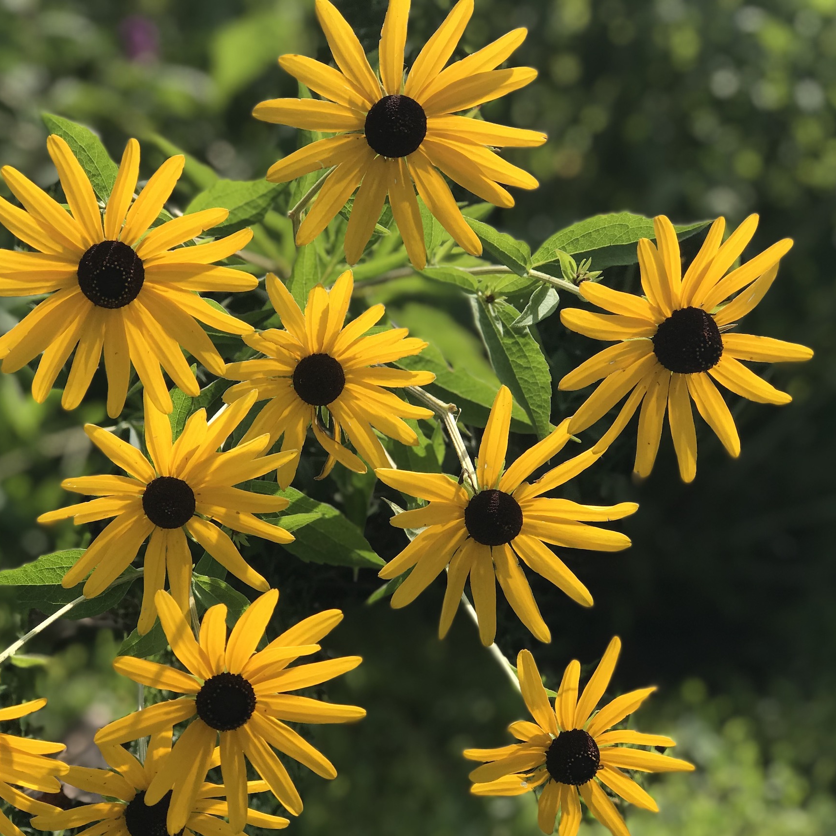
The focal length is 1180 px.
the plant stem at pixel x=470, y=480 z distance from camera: 10.3 inches.
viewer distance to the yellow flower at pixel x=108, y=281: 9.9 inches.
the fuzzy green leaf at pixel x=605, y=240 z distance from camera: 10.8 inches.
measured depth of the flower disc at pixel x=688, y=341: 10.2 inches.
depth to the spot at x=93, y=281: 9.9 inches.
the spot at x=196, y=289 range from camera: 9.9 inches.
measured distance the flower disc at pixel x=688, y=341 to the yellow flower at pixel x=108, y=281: 5.0 inches.
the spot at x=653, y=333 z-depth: 10.3 inches.
